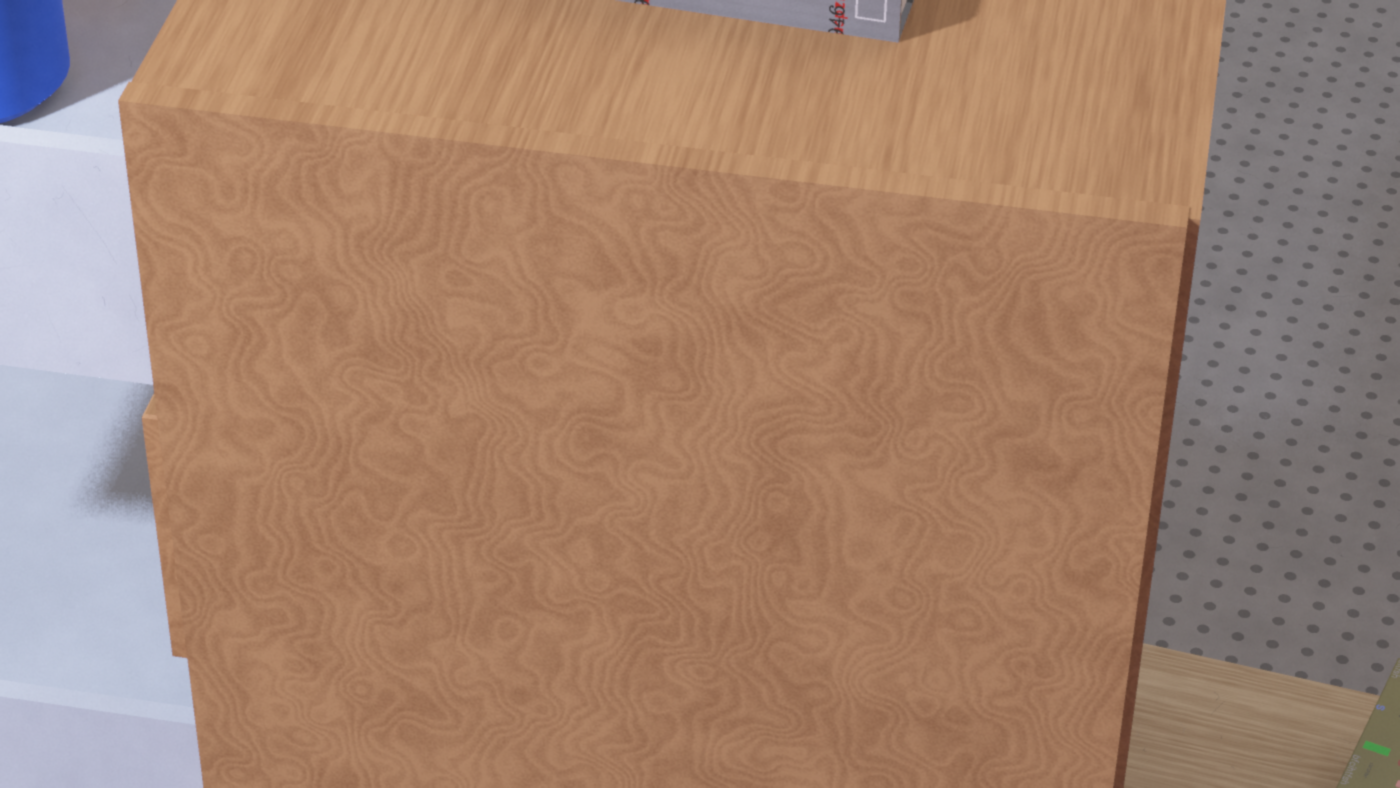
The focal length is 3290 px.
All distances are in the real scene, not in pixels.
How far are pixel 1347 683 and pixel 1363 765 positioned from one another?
4.225 feet

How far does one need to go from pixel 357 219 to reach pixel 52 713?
0.931 feet

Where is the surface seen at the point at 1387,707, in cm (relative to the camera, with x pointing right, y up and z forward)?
(33.0, -15.1, 157.9)

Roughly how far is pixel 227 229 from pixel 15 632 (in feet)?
1.26

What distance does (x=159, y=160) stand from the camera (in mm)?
979

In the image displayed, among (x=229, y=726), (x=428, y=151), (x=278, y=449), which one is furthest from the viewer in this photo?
(x=229, y=726)

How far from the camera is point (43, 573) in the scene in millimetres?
1347

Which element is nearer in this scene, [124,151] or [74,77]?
[124,151]

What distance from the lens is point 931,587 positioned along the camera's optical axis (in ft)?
3.38

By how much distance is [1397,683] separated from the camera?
62.68 inches

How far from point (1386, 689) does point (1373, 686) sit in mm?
1250

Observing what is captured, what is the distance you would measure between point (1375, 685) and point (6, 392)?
165.3 cm

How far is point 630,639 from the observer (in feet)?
3.51

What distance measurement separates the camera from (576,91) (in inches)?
38.35

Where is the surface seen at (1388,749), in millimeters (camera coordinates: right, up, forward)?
(326, -168, 1558)

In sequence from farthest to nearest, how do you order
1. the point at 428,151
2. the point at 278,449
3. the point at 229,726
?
1. the point at 229,726
2. the point at 278,449
3. the point at 428,151

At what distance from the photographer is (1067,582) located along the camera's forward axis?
1.02 metres

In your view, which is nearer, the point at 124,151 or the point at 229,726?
the point at 124,151

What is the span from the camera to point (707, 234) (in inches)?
37.72

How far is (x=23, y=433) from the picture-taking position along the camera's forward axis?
4.640 feet

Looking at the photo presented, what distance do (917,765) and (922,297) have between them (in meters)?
0.19

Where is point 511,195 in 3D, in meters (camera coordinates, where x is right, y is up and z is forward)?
(-0.055, 0.058, 0.962)
